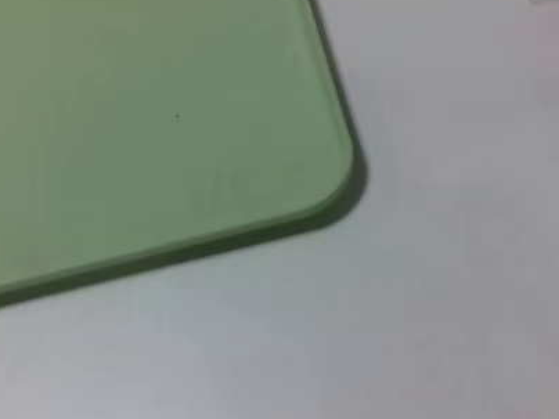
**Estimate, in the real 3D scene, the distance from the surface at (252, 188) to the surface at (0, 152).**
approximately 5.8 inches

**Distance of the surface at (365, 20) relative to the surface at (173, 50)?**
approximately 4.3 inches

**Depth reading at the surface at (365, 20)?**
approximately 18.8 inches

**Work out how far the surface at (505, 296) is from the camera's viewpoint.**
approximately 15.0 inches

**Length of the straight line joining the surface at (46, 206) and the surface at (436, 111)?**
approximately 8.2 inches

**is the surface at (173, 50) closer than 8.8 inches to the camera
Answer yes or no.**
no

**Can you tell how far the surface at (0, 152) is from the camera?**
approximately 18.1 inches

